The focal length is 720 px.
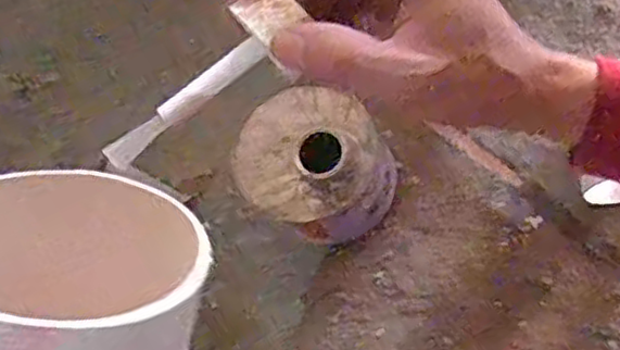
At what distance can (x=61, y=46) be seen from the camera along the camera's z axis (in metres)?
0.693

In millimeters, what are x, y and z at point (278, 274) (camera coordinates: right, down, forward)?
(-21, 76, 575)

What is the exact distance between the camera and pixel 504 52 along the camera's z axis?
0.294 m

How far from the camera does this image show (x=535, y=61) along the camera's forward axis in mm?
300

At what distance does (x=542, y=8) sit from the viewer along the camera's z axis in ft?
1.999

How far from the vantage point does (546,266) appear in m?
0.545

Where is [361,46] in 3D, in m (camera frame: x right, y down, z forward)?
(0.021, -0.052, 0.290)

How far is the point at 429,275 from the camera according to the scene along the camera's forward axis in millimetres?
561

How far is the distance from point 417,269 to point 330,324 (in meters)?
0.077

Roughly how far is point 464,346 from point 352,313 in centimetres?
8.8

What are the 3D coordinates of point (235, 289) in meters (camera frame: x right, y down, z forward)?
(-0.053, 0.086, 0.573)

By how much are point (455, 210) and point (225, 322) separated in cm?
19.2

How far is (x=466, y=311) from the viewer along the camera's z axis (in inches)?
21.68

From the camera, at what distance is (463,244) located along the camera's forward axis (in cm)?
56.0

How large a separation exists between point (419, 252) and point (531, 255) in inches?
3.45

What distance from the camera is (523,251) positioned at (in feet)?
1.806

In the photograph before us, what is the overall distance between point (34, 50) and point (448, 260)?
413mm

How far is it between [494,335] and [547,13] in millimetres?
281
